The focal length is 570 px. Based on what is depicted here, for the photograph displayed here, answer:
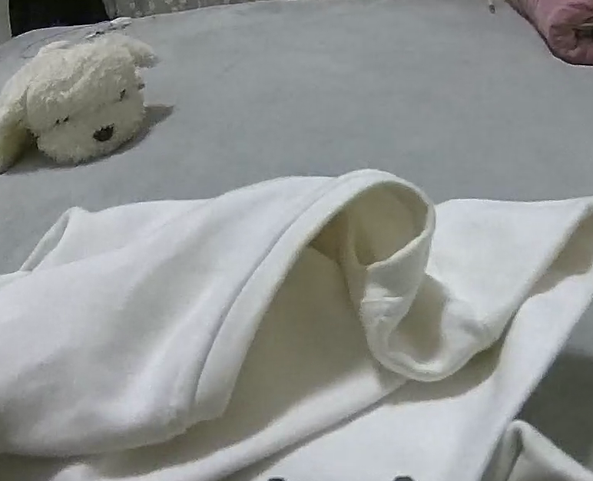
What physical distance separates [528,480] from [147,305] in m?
0.119

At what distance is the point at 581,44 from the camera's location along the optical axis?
0.701 meters

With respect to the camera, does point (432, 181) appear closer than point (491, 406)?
No

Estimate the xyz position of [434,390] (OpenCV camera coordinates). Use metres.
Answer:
(0.043, 0.046, 0.170)

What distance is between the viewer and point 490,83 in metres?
0.618

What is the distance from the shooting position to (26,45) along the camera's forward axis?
1476mm

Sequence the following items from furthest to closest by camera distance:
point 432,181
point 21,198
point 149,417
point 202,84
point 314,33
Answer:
1. point 314,33
2. point 202,84
3. point 21,198
4. point 432,181
5. point 149,417

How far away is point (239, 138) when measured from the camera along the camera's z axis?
0.532m

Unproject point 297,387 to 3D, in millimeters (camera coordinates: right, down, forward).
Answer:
(0, 45, 171)

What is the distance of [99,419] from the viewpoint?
15.2 cm

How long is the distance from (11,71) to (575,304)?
1.353 meters

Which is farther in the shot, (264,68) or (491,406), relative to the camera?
(264,68)

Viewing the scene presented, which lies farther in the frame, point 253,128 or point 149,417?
point 253,128

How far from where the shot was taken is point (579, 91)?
58.6cm

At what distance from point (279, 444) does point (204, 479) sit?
0.025 metres

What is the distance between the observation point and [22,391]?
0.496 ft

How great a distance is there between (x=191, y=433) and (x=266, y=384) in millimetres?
27

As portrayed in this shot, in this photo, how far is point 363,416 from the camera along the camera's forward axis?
169 mm

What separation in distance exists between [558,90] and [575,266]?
0.489 m

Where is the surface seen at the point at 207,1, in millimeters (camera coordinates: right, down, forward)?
(-394, -1060, 2330)

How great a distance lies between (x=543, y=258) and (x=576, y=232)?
0.078 ft

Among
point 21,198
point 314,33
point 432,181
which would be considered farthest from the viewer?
point 314,33

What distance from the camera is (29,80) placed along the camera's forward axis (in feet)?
1.773
